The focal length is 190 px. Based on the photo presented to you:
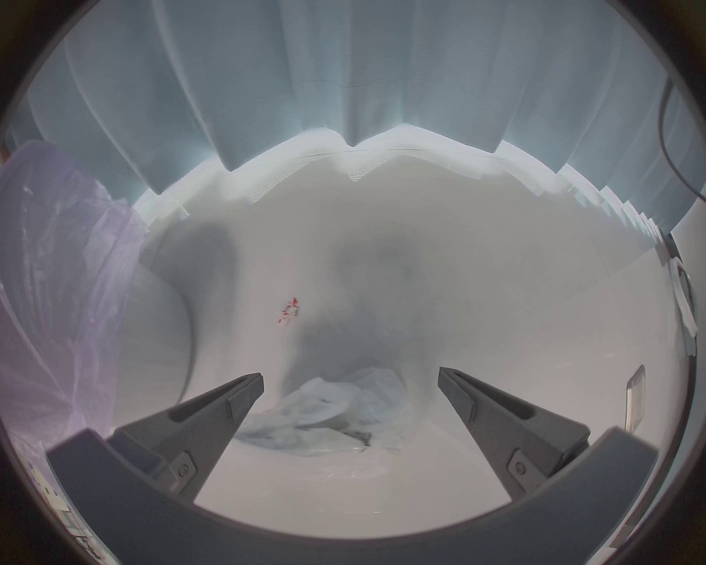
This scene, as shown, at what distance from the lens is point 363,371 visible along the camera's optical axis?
15.4 centimetres

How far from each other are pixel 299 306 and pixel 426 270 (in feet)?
0.435

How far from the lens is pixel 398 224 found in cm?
21.4

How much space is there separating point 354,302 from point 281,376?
9.7cm

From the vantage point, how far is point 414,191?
9.25 inches

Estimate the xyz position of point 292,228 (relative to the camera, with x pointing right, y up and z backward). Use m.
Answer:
(-0.074, 0.066, -0.228)

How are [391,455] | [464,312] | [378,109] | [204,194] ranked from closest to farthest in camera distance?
[391,455] → [464,312] → [378,109] → [204,194]

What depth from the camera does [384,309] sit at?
0.175 meters

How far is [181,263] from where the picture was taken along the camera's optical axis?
0.740 feet

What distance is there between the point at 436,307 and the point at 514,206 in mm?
218

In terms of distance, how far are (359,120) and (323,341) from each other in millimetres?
301

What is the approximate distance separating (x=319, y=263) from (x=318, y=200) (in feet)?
0.324

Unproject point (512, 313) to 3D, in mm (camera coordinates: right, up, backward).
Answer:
(164, -32, -158)

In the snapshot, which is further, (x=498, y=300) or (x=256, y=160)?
(x=256, y=160)

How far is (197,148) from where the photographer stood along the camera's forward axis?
0.851ft

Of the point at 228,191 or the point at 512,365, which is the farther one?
the point at 228,191

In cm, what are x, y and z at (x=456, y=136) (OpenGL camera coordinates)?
(17.2, 23.9, -24.2)

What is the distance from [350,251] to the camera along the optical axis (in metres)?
0.206

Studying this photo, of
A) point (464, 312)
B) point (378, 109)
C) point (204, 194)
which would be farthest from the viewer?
point (204, 194)

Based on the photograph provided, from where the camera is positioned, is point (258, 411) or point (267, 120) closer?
point (258, 411)

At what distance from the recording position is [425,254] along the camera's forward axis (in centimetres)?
19.3

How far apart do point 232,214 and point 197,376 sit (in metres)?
0.226

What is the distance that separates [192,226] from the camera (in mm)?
255
